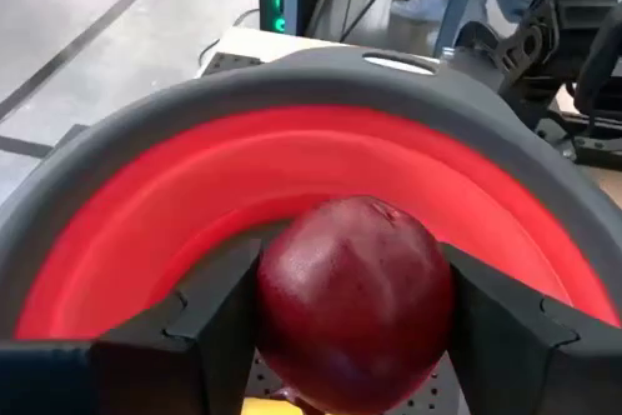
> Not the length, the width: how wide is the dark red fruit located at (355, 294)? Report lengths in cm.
around 4.4 cm
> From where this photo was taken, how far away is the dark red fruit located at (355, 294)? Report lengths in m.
around 0.079 m
